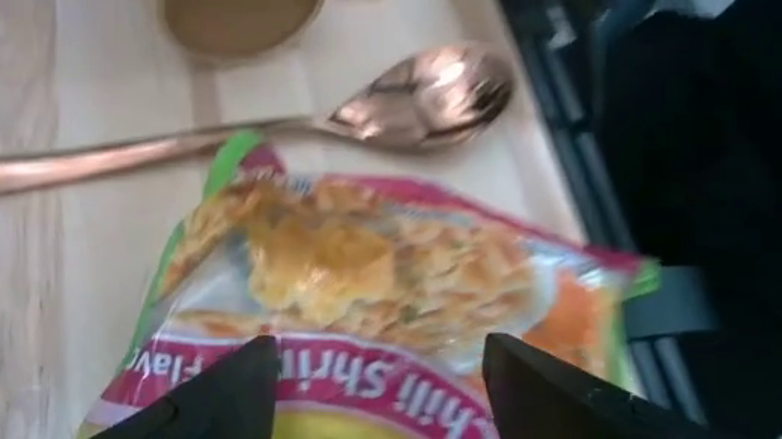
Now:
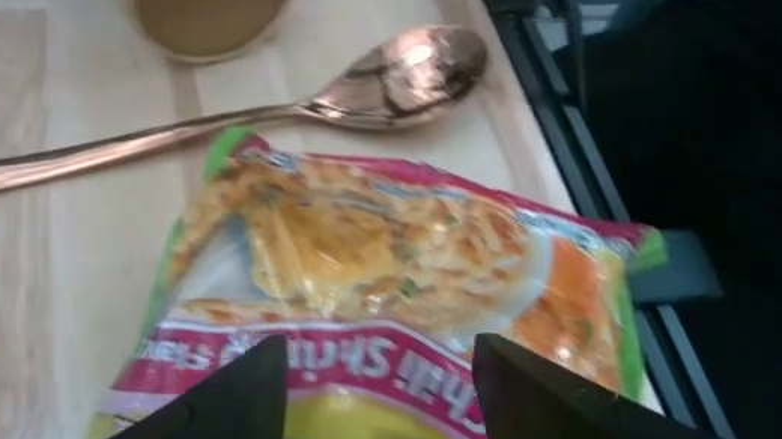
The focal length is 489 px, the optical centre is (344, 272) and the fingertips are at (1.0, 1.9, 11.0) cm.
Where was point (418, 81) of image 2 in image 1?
[446, 103]
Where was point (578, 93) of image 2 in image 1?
[595, 124]
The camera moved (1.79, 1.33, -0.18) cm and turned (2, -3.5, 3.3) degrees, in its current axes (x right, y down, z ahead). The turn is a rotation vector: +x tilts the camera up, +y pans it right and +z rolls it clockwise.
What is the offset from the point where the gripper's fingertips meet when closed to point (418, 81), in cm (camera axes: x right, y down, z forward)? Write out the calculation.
Same point in image 1: (446, 103)
Lens distortion: small
Without the rotation = (446, 103) rotated by (-2, 3.5, -3.3) degrees = (467, 113)
Parallax in x = 467 − 418 = 49 px
Pixels from centre = 467 − 344 = 123 px
Depth = (focal length × move right − pixels from centre × move ahead) / parallax = (489 × 1.79 − 123 × (-0.18)) / 49 = (875.31 − (-22.14)) / 49 = 897.45 / 49 = 18.3 cm
Right of the camera = (x − centre x) × depth / focal length = (418 − 344) × 18.3 / 489 = 2.8 cm
Down from the camera = (y − centre y) × depth / focal length = (81 − 272) × 18.3 / 489 = -7.1 cm
From the fingertips = (right, down, depth) − fingertips = (2.8, -7.1, 18.3) − (1.0, 1.9, 11.0) = (1.8, -9.0, 7.3) cm
Between the fingers? no
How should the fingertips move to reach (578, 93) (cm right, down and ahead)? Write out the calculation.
Same point in image 1: (595, 124)
Lens distortion: small
Without the rotation = (595, 124) rotated by (-2, 3.5, -3.3) degrees = (622, 123)
Parallax in x = 622 − 578 = 44 px
Pixels from centre = 622 − 344 = 278 px
Depth = (focal length × move right − pixels from centre × move ahead) / parallax = (489 × 1.79 − 278 × (-0.18)) / 44 = (875.31 − (-50.04)) / 44 = 925.35 / 44 = 21.0 cm
Right of the camera ≈ 10.2 cm
Down from the camera ≈ -7.8 cm
From the fingertips = (right, down, depth) − fingertips = (10.2, -7.8, 21.0) − (1.0, 1.9, 11.0) = (9.2, -9.7, 10.0) cm
Between the fingers? no
